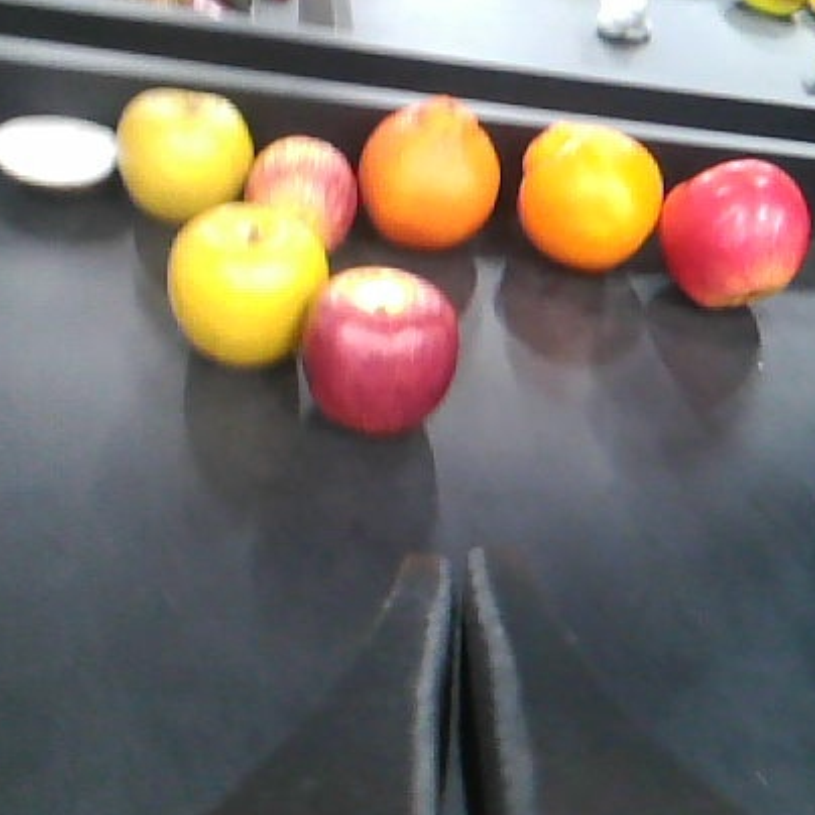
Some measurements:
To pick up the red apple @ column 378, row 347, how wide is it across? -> roughly 75 millimetres
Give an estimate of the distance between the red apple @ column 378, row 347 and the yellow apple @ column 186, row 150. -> I get 219 millimetres.
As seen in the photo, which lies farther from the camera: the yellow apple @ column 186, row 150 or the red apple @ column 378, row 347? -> The yellow apple lies farther out.
